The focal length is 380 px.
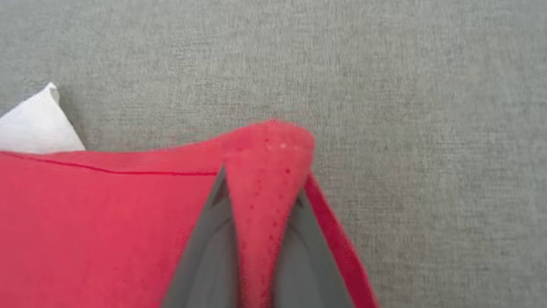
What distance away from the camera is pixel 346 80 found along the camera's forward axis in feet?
0.511

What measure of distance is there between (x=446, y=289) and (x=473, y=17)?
0.110 m

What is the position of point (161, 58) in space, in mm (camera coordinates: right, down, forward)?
(-54, -46, 179)

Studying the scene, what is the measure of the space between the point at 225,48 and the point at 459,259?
0.129 meters

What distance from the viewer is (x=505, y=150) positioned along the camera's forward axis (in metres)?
0.135

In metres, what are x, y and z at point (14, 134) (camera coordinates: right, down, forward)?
(-0.119, -0.009, 0.169)

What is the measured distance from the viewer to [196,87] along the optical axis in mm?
169

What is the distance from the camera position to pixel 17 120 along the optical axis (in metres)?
0.170

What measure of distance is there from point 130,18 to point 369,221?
158mm

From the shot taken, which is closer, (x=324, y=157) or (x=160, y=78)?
(x=324, y=157)

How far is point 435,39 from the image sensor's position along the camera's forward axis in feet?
0.506

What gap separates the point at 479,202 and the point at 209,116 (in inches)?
4.32

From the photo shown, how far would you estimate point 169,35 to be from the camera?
0.184m

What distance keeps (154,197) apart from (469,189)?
116 millimetres

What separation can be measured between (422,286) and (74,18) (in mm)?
215

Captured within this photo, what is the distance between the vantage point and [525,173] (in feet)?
0.431

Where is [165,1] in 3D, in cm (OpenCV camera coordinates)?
(-5.7, -8.1, 19.4)

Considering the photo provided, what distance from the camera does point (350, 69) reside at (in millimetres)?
157

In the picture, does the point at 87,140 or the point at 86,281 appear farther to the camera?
the point at 87,140

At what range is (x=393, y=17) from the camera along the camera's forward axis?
16.2 centimetres

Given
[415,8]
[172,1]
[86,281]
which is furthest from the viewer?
[172,1]

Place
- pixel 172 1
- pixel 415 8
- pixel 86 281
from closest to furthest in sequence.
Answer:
1. pixel 86 281
2. pixel 415 8
3. pixel 172 1
